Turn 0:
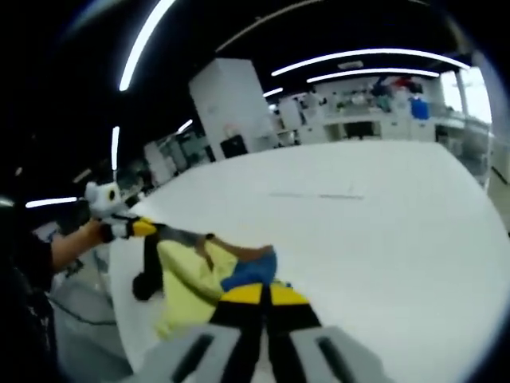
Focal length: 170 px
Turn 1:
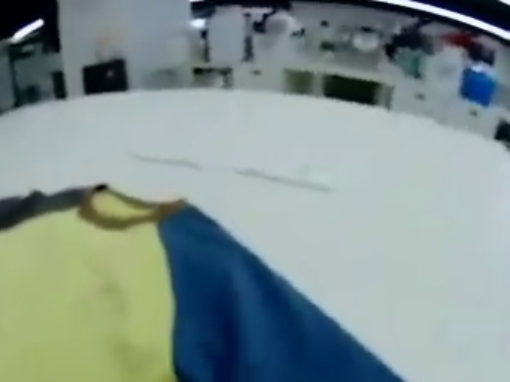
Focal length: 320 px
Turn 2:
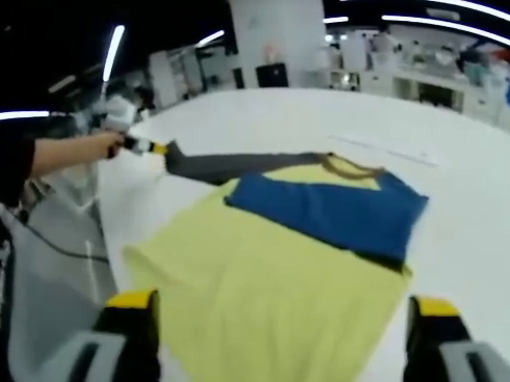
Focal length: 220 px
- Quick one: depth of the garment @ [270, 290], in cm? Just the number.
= 23
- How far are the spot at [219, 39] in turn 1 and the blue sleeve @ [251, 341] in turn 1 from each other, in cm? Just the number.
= 229
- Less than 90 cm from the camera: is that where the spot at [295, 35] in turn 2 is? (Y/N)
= N.
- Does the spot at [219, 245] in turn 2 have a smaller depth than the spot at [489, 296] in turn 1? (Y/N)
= N.
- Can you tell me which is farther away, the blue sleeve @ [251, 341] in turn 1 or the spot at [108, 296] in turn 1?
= spot at [108, 296] in turn 1
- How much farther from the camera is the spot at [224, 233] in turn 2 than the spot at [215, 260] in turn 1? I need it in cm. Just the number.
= 9
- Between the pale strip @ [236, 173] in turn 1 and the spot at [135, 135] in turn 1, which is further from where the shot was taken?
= spot at [135, 135] in turn 1
